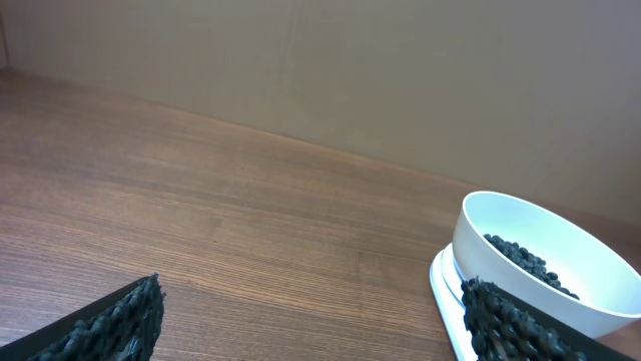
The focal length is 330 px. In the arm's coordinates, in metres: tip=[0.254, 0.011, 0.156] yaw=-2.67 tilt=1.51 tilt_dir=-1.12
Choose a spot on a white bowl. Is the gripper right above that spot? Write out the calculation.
White bowl: pixel (597, 276)
Spot straight below the gripper: below the image
Error right in the image ~ 0.316 m
Error up in the image ~ 0.170 m
Image right, in the arm's axes = (cos(yaw), sin(yaw)) = (cos(-2.67), sin(-2.67)) = (-0.891, -0.454)
Image up, in the arm's axes = (-sin(yaw), cos(yaw)) = (0.454, -0.891)
Move = error right * image right + error up * image up = 0.316 * (-0.891, -0.454) + 0.170 * (0.454, -0.891) = (-0.204, -0.295) m
Goal = tip + move = (0.254, 0.011) + (-0.204, -0.295) = (0.050, -0.284) m
Length of the move = sqrt((-0.204)**2 + (-0.295)**2) = 0.359 m
Lined up (within 0.02 m)? 0.359 >= 0.02, so no
